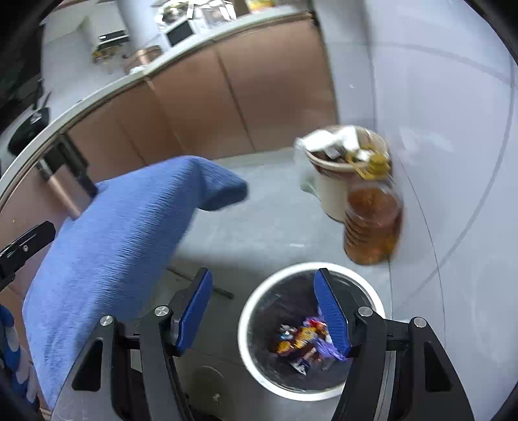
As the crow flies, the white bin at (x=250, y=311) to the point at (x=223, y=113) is 88.8 cm.
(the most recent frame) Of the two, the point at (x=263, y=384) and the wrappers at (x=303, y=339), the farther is the wrappers at (x=303, y=339).
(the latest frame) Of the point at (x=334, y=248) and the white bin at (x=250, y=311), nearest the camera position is the white bin at (x=250, y=311).
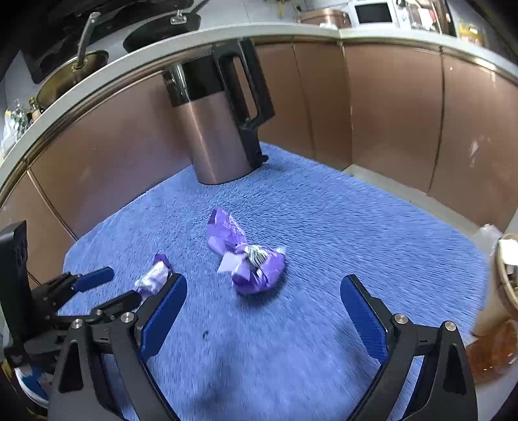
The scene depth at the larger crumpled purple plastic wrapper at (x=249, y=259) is 16.0 cm.
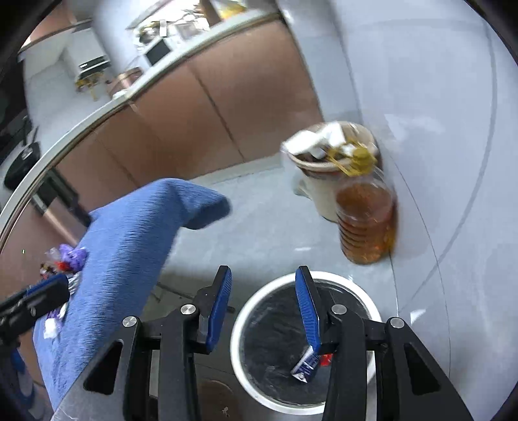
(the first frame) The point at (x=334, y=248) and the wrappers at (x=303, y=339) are 36.8 cm apart.
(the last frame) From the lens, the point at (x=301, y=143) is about 55.2 cm away.
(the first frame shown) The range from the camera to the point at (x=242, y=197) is 41.6 cm.
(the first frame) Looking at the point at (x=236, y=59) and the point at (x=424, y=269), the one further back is the point at (x=236, y=59).
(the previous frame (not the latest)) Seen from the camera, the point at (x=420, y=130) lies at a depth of 53.3 cm.
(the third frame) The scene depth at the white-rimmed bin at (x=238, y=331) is 29.9 cm.
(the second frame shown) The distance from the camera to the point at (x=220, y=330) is 15.7 cm.
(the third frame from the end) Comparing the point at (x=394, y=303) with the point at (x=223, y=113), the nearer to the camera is the point at (x=394, y=303).
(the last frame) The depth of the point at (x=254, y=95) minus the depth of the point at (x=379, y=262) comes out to 20.9 cm.
